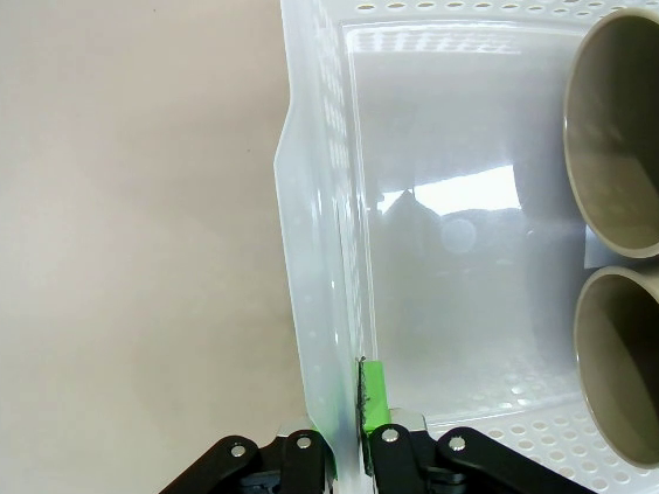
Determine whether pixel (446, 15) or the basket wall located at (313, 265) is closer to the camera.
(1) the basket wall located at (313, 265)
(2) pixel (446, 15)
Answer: 1
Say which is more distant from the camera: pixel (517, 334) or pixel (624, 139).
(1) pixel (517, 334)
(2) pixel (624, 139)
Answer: 1
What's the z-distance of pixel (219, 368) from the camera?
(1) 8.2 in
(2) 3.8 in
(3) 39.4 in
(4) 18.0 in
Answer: 1
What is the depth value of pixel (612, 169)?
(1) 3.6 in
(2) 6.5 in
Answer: 2
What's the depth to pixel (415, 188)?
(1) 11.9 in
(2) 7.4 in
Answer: 2
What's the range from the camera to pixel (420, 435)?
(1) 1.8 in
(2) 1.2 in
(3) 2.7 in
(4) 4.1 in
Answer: 4
